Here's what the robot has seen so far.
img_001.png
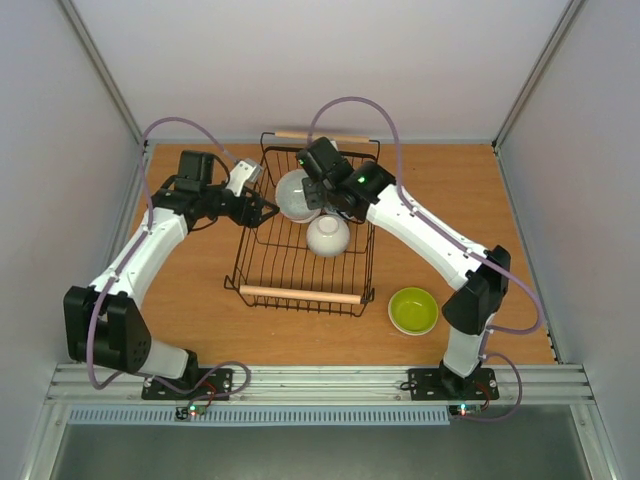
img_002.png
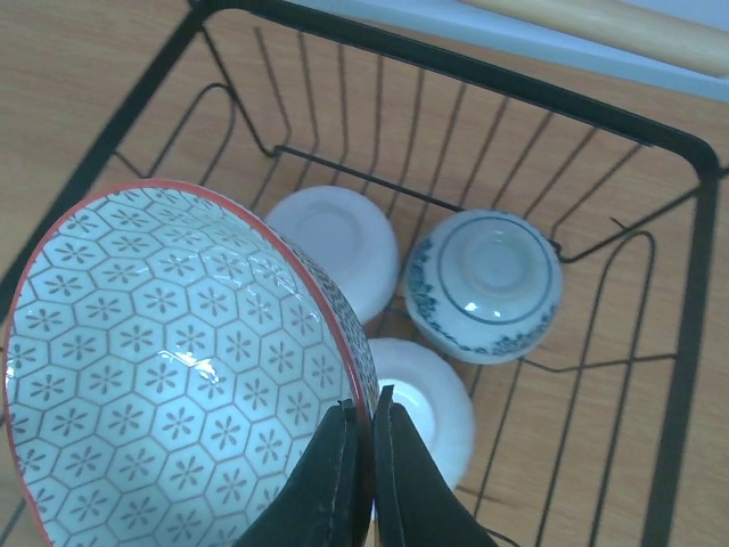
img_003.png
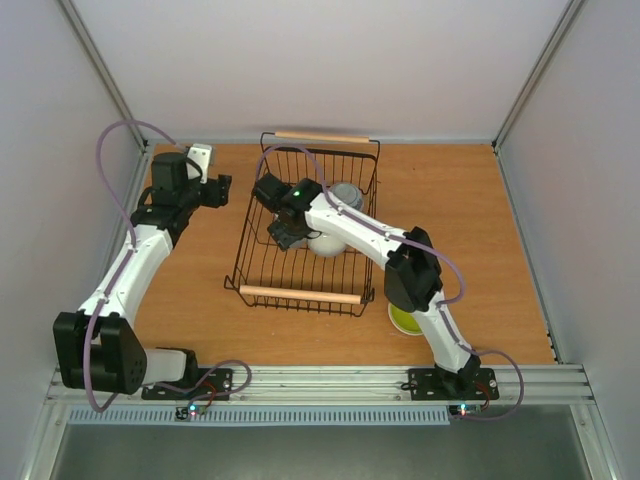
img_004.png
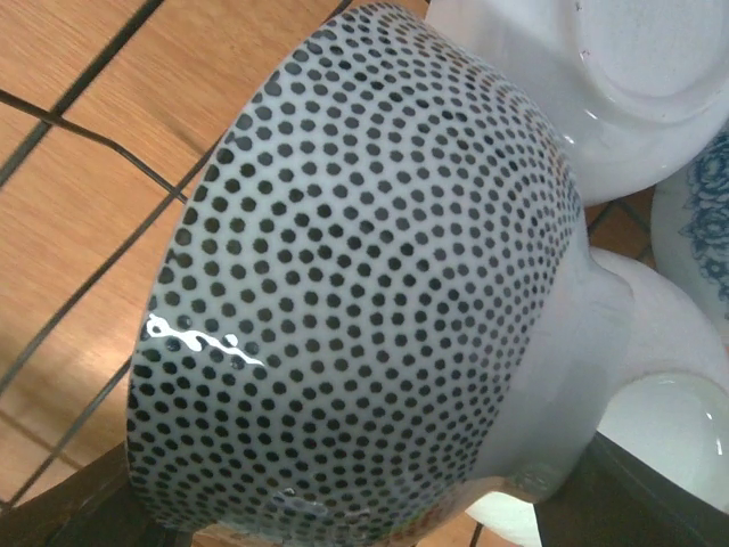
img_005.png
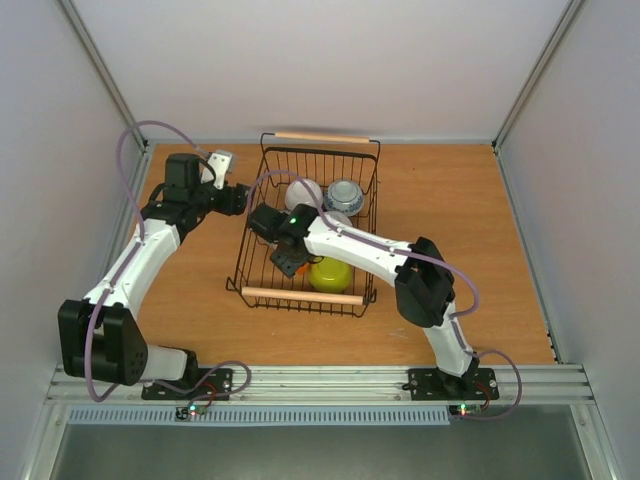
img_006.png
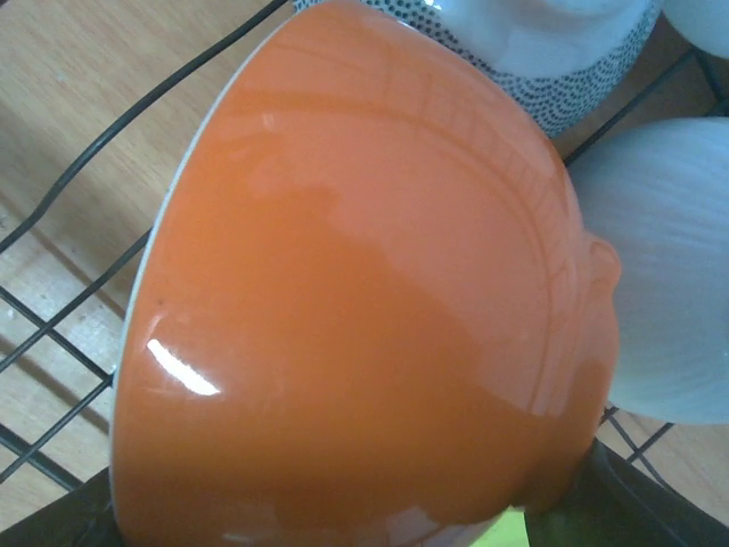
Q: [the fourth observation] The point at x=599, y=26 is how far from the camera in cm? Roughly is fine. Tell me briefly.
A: 12 cm or so.
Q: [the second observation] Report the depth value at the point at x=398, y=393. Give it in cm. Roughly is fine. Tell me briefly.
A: It's 26 cm away.
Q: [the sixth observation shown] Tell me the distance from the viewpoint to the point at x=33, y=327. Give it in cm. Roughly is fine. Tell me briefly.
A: The camera is 16 cm from the point at x=33, y=327.
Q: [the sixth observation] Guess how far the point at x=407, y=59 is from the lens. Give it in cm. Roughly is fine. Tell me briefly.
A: I'd say 7 cm.
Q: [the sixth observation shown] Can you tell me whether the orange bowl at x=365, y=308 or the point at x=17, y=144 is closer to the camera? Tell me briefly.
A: Should be the orange bowl at x=365, y=308.
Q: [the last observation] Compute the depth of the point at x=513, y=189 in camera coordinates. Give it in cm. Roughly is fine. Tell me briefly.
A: Maybe 7 cm.
